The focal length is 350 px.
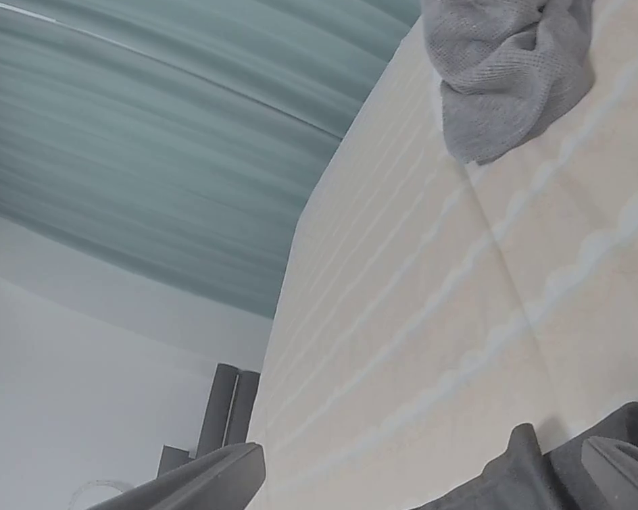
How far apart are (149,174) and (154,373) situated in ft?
4.227

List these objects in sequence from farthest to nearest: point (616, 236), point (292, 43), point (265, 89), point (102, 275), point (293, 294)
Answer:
point (102, 275) → point (265, 89) → point (292, 43) → point (293, 294) → point (616, 236)

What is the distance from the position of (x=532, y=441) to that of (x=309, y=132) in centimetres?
163.3

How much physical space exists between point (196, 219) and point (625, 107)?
2171mm

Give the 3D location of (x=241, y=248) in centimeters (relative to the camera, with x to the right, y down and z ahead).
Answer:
(-48.7, -3.9, 224.7)

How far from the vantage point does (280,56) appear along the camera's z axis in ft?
4.546

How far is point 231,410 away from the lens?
2.267m

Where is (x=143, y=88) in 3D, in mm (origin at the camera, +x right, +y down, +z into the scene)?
(-856, -769, 1561)

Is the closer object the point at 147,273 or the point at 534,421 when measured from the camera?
the point at 534,421

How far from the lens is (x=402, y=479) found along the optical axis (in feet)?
0.750

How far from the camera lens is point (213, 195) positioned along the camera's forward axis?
6.458 ft

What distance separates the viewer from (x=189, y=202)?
2031mm

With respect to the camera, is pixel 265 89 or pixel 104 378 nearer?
pixel 265 89

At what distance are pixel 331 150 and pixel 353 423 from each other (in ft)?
4.876

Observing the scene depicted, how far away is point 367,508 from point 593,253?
0.890 ft

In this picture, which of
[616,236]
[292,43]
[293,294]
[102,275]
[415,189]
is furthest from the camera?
[102,275]

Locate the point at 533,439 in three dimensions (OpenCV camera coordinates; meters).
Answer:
(0.098, 0.089, 0.131)

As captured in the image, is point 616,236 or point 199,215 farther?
point 199,215

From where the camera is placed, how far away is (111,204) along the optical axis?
2.101 m

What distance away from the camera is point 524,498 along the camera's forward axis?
0.403 ft

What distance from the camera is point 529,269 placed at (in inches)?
7.22

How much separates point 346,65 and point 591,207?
143.0cm

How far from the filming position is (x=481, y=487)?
15.2 cm
